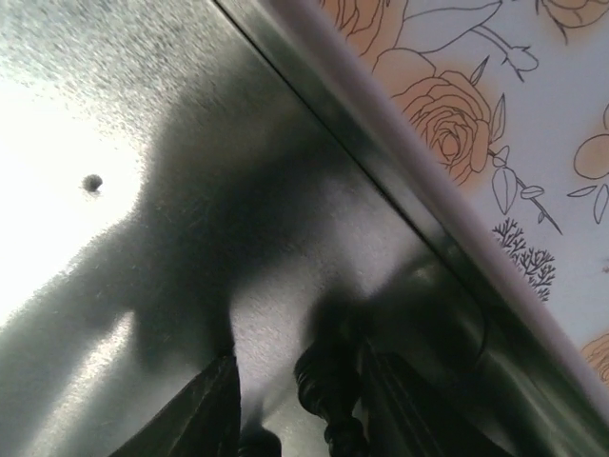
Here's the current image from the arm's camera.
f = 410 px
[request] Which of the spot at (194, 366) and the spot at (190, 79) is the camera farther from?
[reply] the spot at (194, 366)
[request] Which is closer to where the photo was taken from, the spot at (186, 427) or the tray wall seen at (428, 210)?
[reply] the spot at (186, 427)
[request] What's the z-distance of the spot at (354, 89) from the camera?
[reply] 8.0 cm
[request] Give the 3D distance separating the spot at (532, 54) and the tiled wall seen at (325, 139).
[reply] not in this picture
